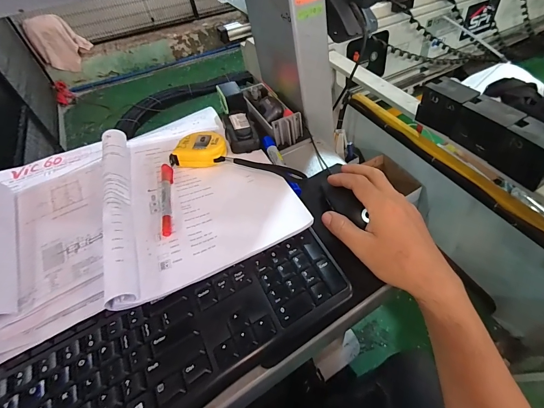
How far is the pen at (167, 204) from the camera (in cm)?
38.4
